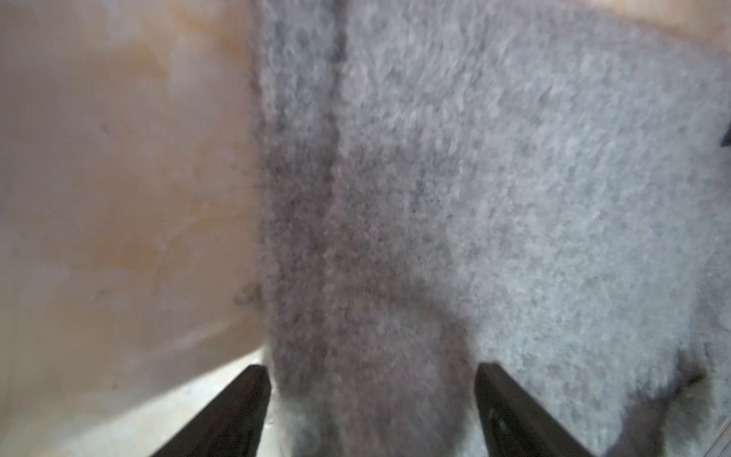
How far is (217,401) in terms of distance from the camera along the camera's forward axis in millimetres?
75

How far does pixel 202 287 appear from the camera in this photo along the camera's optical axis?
0.10 metres

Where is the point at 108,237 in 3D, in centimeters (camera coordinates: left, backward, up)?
(8.1, -8.6, -0.3)

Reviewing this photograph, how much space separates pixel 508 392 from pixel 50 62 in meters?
0.16

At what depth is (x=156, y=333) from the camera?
9.5cm

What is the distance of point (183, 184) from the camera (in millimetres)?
91

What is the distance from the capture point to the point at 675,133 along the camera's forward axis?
107 mm

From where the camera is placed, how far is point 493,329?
0.11 metres

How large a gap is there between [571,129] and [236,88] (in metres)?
0.12

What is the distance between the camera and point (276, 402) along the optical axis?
0.337 feet

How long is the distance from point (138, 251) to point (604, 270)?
17.4 centimetres

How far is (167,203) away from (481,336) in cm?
12.6

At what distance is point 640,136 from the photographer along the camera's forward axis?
0.338 feet

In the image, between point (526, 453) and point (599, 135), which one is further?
point (599, 135)

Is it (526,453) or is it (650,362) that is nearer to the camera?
(526,453)

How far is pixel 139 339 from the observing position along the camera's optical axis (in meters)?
0.09

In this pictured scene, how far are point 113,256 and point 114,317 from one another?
0.02 metres

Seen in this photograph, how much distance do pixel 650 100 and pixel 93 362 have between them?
218mm

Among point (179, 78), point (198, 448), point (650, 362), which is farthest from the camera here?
point (650, 362)

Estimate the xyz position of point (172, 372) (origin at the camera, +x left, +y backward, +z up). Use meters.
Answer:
(0.070, -0.098, -0.048)

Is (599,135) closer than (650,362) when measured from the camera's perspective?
Yes

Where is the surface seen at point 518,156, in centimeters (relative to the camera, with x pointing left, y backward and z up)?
(-5.1, -8.9, 2.2)

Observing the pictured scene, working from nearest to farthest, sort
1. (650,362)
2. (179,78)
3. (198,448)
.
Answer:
(198,448), (179,78), (650,362)
